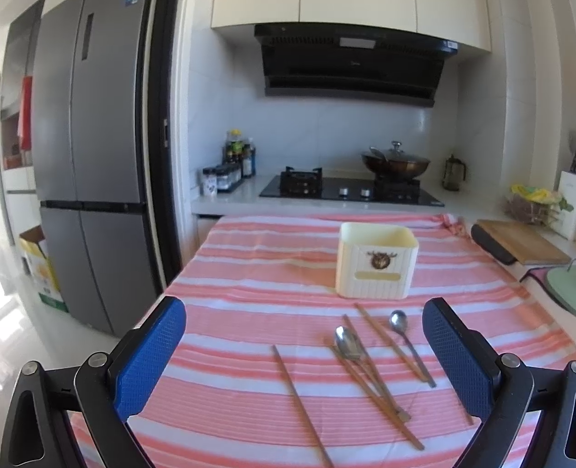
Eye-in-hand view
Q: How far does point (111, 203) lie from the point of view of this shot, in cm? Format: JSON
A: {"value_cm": 101.6}
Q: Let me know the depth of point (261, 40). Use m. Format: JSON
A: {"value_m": 1.014}
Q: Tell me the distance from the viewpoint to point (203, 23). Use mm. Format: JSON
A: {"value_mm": 867}
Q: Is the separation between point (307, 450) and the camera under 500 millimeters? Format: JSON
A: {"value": true}
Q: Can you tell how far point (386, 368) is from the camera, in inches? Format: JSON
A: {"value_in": 15.2}
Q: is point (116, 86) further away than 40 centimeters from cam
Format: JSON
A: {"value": true}
